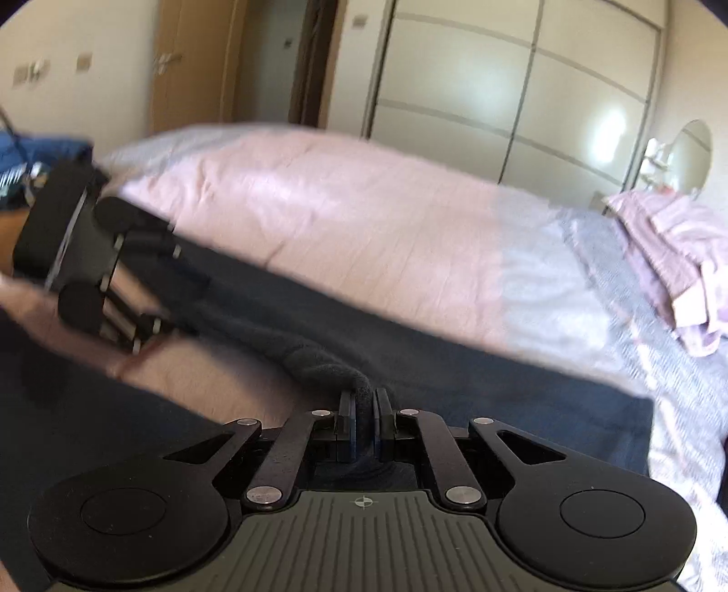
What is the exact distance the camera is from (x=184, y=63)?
1.282 m

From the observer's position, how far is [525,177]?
5.436ft

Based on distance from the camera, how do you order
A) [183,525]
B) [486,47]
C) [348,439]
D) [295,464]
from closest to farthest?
[183,525], [295,464], [348,439], [486,47]

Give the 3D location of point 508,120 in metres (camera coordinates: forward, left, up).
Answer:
(1.536, -0.767, 1.058)

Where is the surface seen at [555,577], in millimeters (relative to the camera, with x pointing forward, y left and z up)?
(33, -28, -39)

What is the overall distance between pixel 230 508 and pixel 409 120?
2039 mm

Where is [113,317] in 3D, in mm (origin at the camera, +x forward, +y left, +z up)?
(220, 206, -3)

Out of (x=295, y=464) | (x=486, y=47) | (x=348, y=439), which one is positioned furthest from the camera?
(x=486, y=47)

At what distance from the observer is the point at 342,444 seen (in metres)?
0.093

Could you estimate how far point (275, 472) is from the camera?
64mm

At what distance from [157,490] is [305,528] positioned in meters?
0.031

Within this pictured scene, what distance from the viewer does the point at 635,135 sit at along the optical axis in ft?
4.121

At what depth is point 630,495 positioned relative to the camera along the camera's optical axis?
4.6cm

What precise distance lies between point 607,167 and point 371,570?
2.111 meters

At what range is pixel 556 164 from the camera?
1549 millimetres

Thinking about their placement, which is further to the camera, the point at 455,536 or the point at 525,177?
the point at 525,177

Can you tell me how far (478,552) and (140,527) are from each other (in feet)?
0.186

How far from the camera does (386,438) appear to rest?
9.5 cm

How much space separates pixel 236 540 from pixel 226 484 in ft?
0.068

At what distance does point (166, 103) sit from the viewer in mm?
1342

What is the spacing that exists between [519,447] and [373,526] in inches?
1.91

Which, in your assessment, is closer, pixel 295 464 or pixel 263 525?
pixel 263 525
